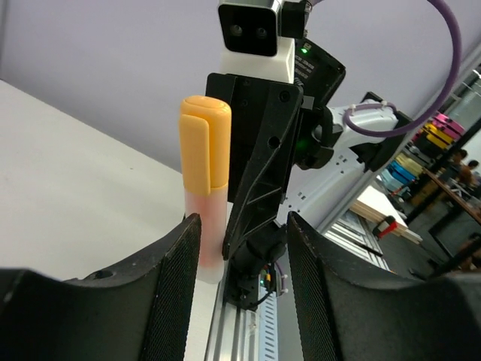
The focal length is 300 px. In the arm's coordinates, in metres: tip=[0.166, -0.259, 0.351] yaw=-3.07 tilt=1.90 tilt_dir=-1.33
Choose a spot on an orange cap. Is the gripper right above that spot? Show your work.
Orange cap: pixel (206, 116)
Going straight down, the gripper lands at: (215, 260)
Error right in the image ≈ -0.037 m
Error up in the image ≈ -0.001 m
Image right, in the arm's axes = (cos(yaw), sin(yaw)) = (cos(-3.07), sin(-3.07)) = (-0.997, -0.072)
Image up, in the arm's axes = (-sin(yaw), cos(yaw)) = (0.072, -0.997)
Move = error right * image right + error up * image up = -0.037 * (-0.997, -0.072) + (-0.001) * (0.072, -0.997) = (0.037, 0.004) m
Target = tip + move = (0.166, -0.259) + (0.037, 0.004) = (0.203, -0.255) m
Distance to move = sqrt(0.037^2 + 0.004^2) = 0.037 m
Lined up (within 0.02 m)? 0.037 >= 0.02, so no
